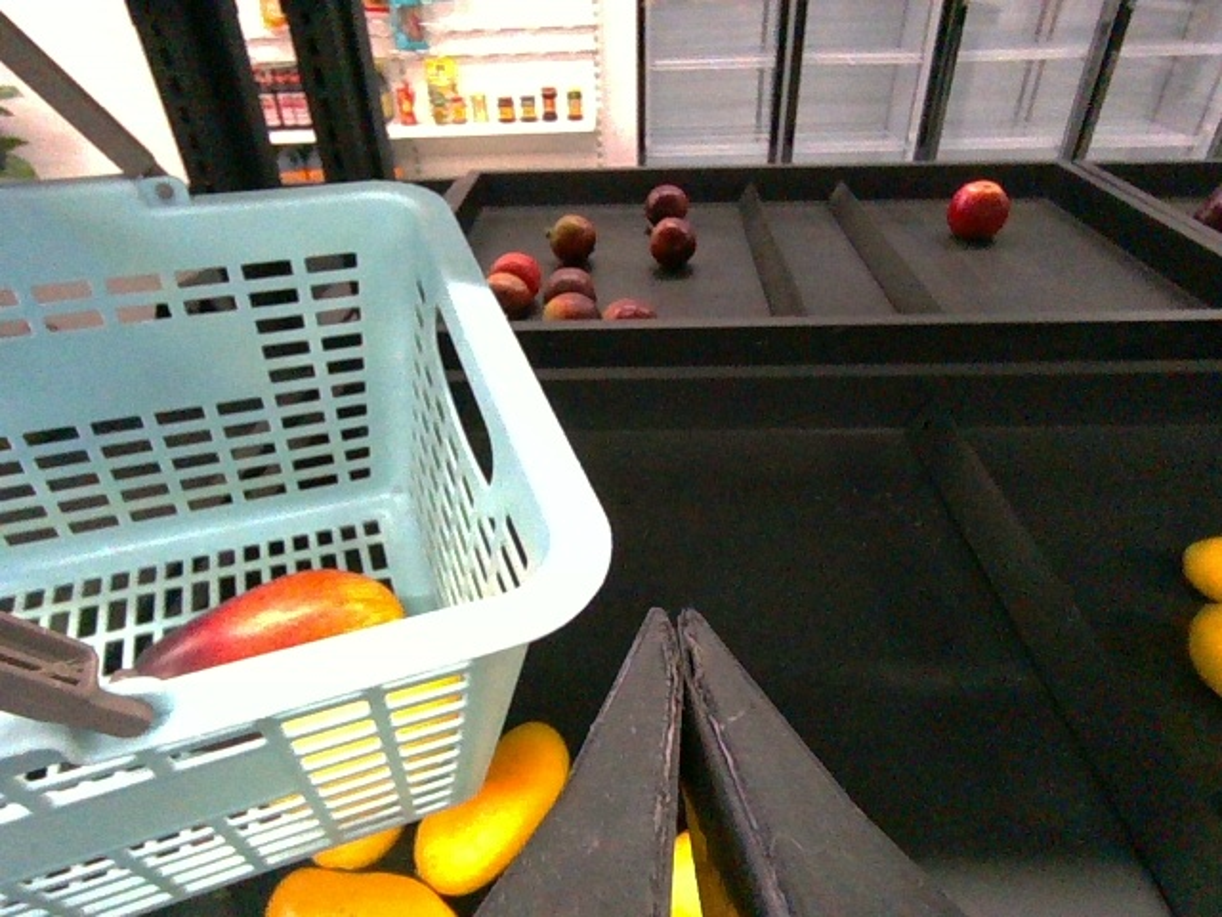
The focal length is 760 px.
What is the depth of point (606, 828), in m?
0.064
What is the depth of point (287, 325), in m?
0.403
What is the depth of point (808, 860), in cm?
6.1
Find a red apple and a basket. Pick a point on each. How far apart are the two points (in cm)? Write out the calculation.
Red apple: at (978, 211), depth ~ 127.6 cm
Basket: at (231, 415), depth ~ 40.9 cm
Gap in the image plane ~ 91.9 cm
Depth gap = 127.6 - 40.9 = 86.7 cm
Distance = sqrt(gap in the image plane**2 + depth gap**2) = sqrt(91.9**2 + 86.7**2) = 126.3 cm
